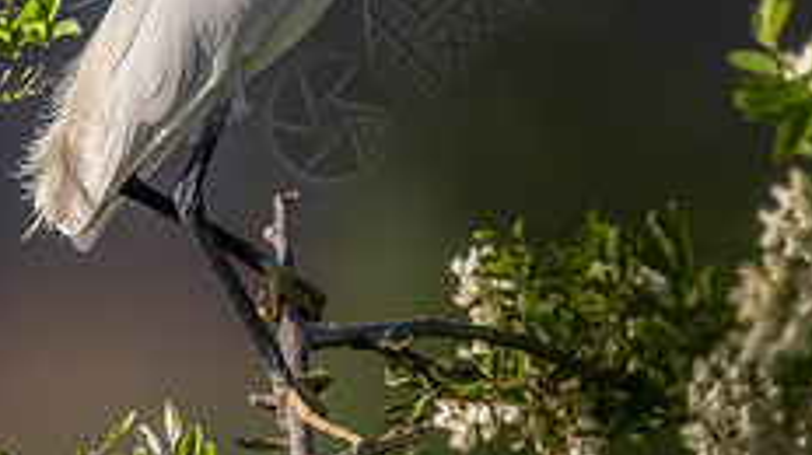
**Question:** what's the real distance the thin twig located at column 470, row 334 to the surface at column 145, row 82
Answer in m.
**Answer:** Around 0.276 m.

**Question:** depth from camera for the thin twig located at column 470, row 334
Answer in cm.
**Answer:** That's 111.3 cm.

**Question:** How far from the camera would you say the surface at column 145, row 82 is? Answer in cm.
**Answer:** About 129.9 cm.

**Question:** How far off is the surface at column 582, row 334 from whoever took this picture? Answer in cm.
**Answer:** The surface at column 582, row 334 sits about 115.1 cm away.

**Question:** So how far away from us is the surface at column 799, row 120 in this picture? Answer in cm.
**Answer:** It's roughly 93.1 cm from the lens.

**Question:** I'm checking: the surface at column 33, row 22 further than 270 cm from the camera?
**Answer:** no

